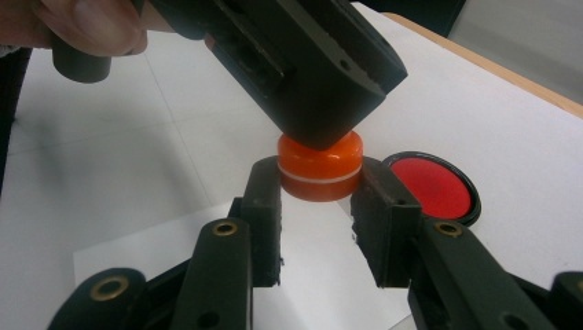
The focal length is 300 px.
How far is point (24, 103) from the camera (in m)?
0.233
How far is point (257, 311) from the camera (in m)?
0.143
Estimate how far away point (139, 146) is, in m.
0.214
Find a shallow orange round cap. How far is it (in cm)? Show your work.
Pixel: (321, 172)
Edges: (281, 169), (361, 166)
Span in the image = √((361 − 281)² + (169 − 166)²) = 80 px
Actual span ≈ 2.1 cm
Depth = focal length × actual span / span in the image = 300 × 2.1 / 80 = 7.9 cm
